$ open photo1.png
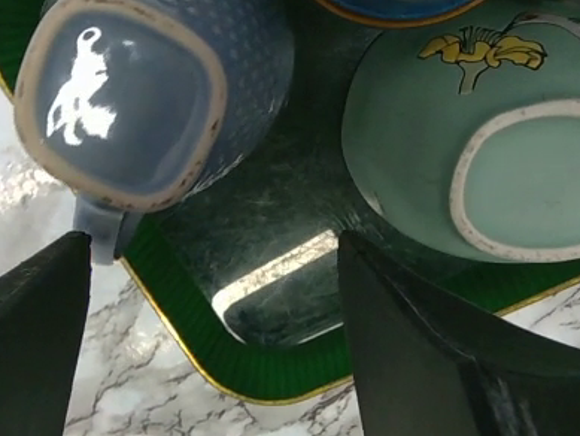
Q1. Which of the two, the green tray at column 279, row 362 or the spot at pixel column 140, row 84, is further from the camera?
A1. The green tray at column 279, row 362

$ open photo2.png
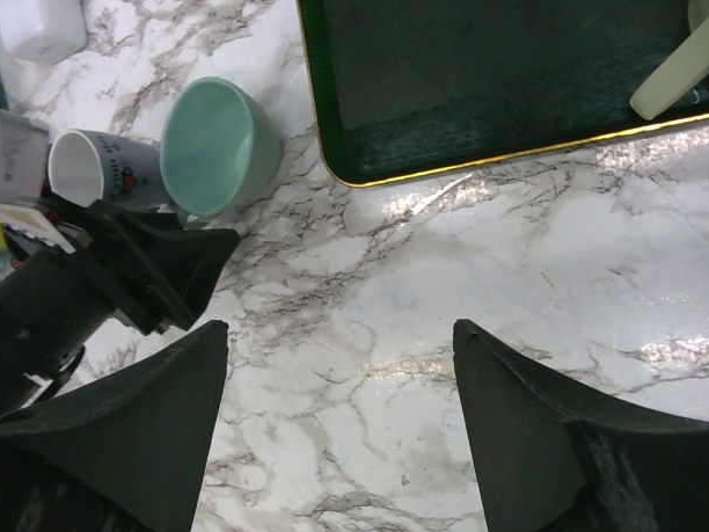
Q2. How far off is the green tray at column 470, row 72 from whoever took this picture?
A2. 28.3 centimeters

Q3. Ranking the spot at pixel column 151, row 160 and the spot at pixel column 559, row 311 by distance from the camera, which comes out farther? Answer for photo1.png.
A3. The spot at pixel column 559, row 311

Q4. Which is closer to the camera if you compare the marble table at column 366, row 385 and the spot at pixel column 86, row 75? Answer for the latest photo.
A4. The marble table at column 366, row 385

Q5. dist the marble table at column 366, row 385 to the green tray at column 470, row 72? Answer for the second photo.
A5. 23.5 centimeters

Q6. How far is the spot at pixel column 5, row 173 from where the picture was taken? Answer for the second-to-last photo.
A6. 21.9 centimeters

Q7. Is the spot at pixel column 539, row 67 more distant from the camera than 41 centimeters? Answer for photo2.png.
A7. No

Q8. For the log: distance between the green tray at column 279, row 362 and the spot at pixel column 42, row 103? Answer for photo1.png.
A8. 15.2 centimeters

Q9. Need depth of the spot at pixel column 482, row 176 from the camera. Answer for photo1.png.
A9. 14.6 centimeters

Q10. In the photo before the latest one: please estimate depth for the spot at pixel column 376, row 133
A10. 17.3 centimeters

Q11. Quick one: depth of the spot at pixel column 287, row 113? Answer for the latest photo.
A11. 35.4 centimeters

